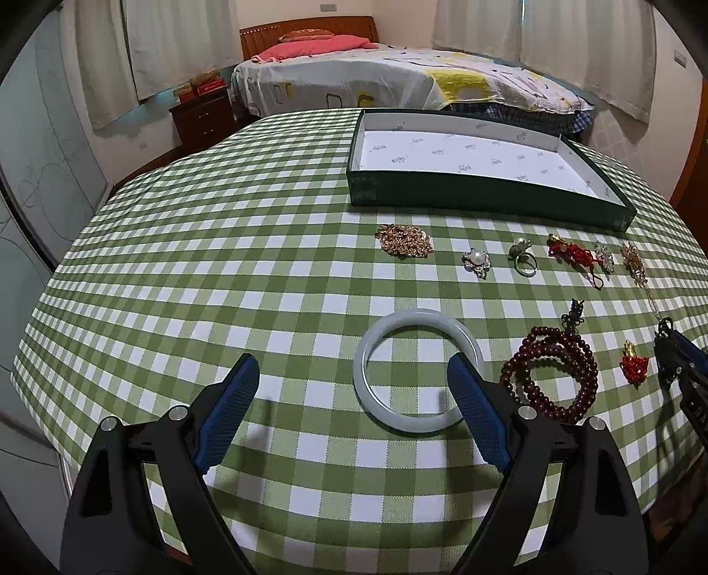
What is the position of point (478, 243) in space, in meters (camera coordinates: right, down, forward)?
(0.096, -0.032, 0.195)

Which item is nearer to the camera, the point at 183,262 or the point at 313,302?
the point at 313,302

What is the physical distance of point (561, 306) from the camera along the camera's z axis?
15.3 cm

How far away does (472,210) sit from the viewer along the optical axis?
22.0cm

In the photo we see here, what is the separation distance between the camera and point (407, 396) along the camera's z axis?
129 millimetres

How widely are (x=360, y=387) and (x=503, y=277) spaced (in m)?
0.125

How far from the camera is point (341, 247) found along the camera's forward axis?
0.200 metres

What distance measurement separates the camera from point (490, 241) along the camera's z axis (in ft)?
0.642

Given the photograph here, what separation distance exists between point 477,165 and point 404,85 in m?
0.412

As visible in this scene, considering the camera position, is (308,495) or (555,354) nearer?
(308,495)

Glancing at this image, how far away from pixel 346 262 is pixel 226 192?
0.617ft

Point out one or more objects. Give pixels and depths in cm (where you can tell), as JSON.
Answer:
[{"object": "bed", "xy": [398, 75], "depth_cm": 51.0}, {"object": "pale jade bangle", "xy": [416, 369]}, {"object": "nightstand", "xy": [201, 117], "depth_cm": 150.0}]

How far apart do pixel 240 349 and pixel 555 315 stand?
0.207 metres

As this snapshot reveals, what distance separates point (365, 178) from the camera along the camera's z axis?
20.6cm

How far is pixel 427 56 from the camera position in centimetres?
86.9

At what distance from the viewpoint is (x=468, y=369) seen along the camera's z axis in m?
0.097

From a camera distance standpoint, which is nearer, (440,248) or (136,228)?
(440,248)

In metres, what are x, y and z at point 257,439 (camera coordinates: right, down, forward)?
(-0.050, 0.079, 0.117)
